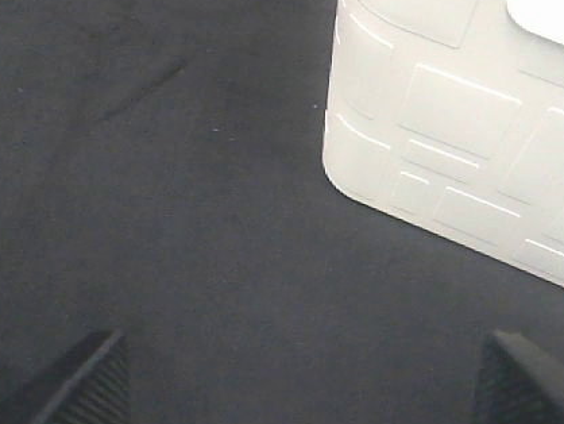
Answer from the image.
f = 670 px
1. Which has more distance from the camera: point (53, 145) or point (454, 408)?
point (53, 145)
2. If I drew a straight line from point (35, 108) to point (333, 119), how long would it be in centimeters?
19
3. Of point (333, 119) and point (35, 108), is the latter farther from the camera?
Yep
